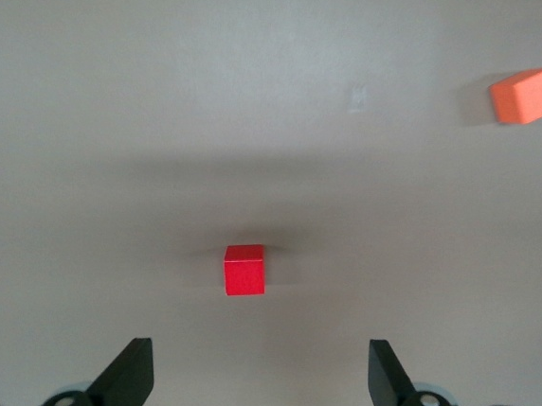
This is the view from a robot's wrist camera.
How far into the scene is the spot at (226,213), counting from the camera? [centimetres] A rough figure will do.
About 48 cm.
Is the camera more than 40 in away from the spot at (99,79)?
No.
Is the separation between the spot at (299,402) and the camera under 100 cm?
Yes.
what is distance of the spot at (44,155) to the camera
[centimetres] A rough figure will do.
46 cm or so.
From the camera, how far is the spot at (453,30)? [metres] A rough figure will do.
That's 0.43 m.
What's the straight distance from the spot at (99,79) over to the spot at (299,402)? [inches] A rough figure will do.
Close to 21 in.
